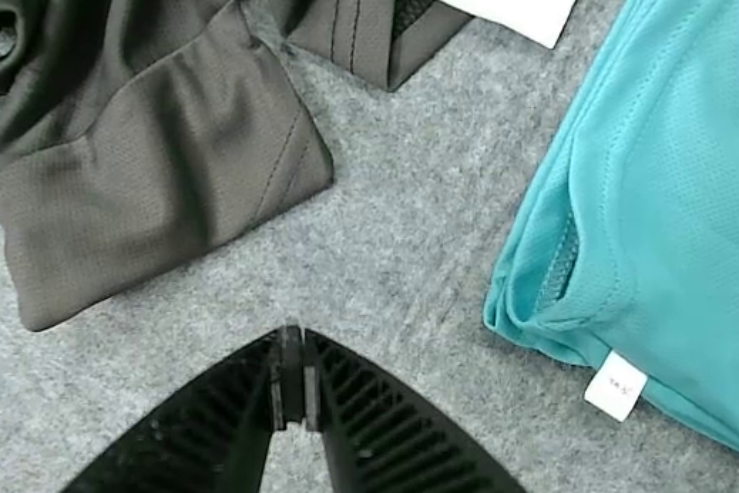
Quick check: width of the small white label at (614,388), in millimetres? 13 millimetres.
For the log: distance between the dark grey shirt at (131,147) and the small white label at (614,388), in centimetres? 15.5 centimetres.
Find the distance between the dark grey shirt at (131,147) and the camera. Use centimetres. 18.0 centimetres.
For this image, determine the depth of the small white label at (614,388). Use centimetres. 19.0 centimetres.
